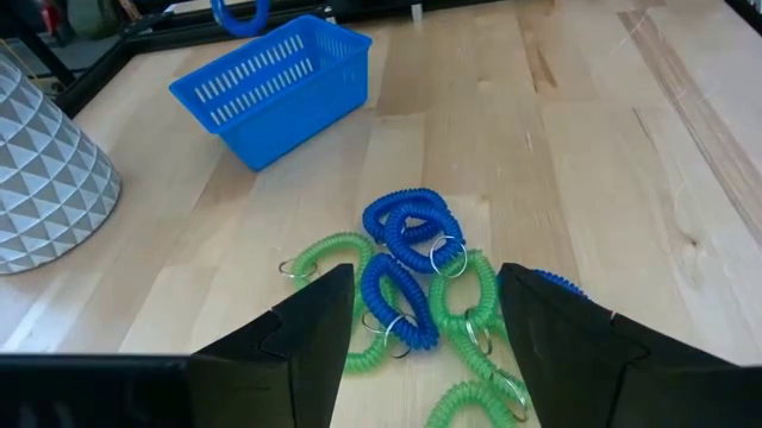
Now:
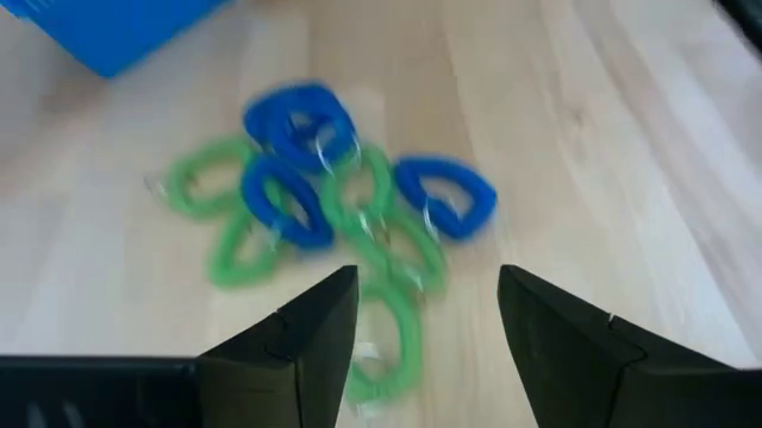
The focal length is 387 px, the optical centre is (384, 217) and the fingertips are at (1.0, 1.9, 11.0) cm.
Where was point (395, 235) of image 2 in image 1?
[499, 346]
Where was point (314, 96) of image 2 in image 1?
[426, 200]
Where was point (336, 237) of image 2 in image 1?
[441, 339]
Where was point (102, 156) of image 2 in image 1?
[245, 238]
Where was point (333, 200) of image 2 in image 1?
[441, 303]
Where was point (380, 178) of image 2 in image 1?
[485, 287]
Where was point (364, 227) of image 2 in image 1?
[469, 334]
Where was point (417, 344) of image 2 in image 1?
out of view
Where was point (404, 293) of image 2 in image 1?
[504, 406]
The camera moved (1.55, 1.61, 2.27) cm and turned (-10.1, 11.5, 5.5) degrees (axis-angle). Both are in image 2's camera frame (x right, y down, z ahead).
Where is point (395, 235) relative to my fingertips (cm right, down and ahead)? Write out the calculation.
Same point in image 1: (499, 346)
Lens distortion: small
Without the rotation = (499, 346) rotated by (10.1, -11.5, -5.5) degrees = (423, 263)
Shift in x = 423 - 395 = 28 px
Pixels from centre = 423 - 384 = 39 px
Depth = (focal length * move right - pixels from centre * move ahead) / shift = (387 * 1.55 - 39 * 2.27) / 28 = (599.85 - 88.53) / 28 = 511.32 / 28 = 18.3 cm
Right of the camera = (x - centre x) * depth / focal length = (395 - 384) * 18.3 / 387 = 0.5 cm
Down from the camera = (y - centre y) * depth / focal length = (235 - 217) * 18.3 / 387 = 0.9 cm
Offset = (right, down, depth) - fingertips = (0.5, 0.9, 18.3) - (1.0, 1.9, 11.0) = (-0.5, -1.0, 7.3) cm
If I closed now, would that point be between the fingertips? no
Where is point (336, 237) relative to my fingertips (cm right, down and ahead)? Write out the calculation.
Same point in image 1: (441, 339)
Lens distortion: small
Without the rotation = (441, 339) rotated by (10.1, -11.5, -5.5) degrees = (370, 264)
Shift in x = 370 - 336 = 34 px
Pixels from centre = 370 - 384 = -14 px
Depth = (focal length * move right - pixels from centre * move ahead) / shift = (387 * 1.55 - (-14) * 2.27) / 34 = (599.85 - (-31.78)) / 34 = 631.63 / 34 = 18.6 cm
Right of the camera = (x - centre x) * depth / focal length = (336 - 384) * 18.6 / 387 = -2.3 cm
Down from the camera = (y - centre y) * depth / focal length = (237 - 217) * 18.6 / 387 = 1.0 cm
Offset = (right, down, depth) - fingertips = (-2.3, 1.0, 18.6) - (1.0, 1.9, 11.0) = (-3.3, -0.9, 7.6) cm
If I closed now, would that point be between the fingertips? no
